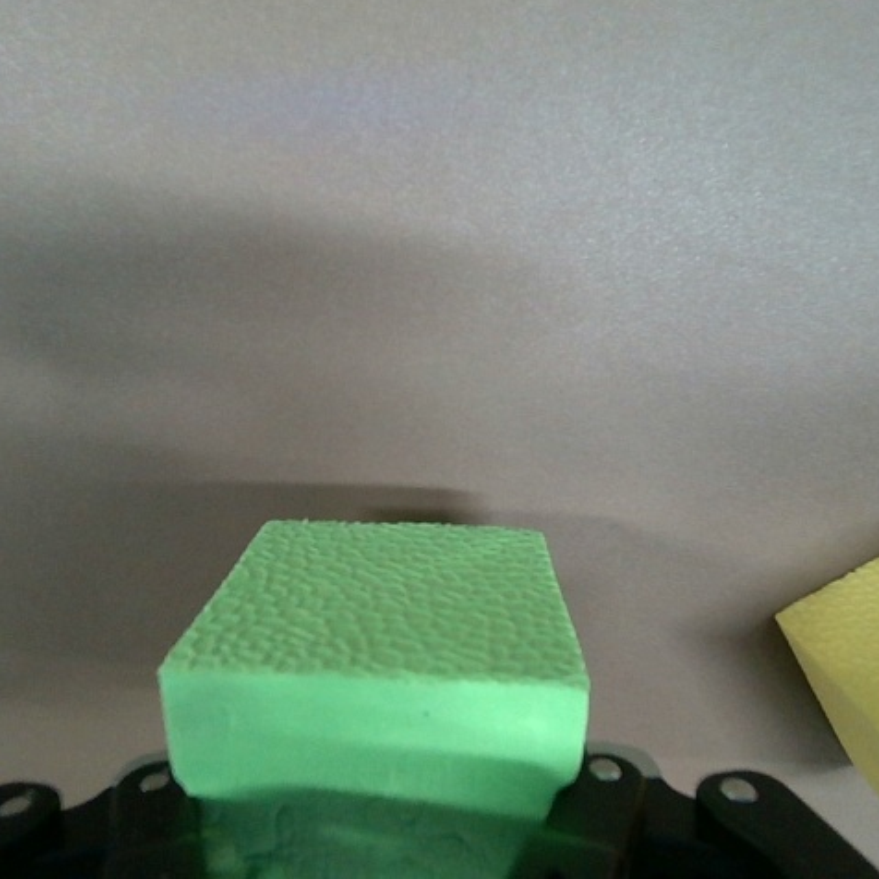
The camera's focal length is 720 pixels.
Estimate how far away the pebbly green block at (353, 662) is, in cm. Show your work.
Physical size ~ 5.9 cm
Edges: (172, 651), (586, 677)
Size in pixels = sqrt((586 - 172)**2 + (677 - 651)**2) = 415 px
Depth = focal length * physical size / size in pixels = 720 * 5.9 / 415 = 10.2 cm
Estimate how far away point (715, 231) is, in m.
0.171
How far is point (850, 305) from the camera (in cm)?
17.7
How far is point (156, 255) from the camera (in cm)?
16.7
